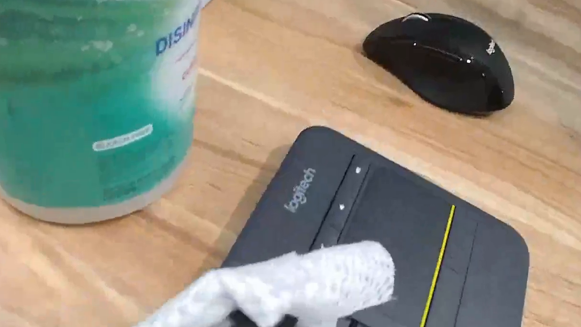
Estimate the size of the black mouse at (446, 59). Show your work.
Physical size ≈ 9.4 cm
Opposite edges: (394, 19), (507, 105)
Apparent size = √((507 − 394)² + (105 − 19)²) = 142 px
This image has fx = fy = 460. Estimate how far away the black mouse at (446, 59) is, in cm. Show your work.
Distance from the camera = focal length × physical size / apparent size = 460 × 9.4 / 142 = 30.5 cm
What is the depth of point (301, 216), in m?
0.216
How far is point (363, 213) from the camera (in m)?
0.226
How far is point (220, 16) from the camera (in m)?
0.321
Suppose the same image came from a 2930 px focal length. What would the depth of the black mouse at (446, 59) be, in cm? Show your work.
Distance from the camera = focal length × physical size / apparent size = 2930 × 9.4 / 142 = 194.0 cm
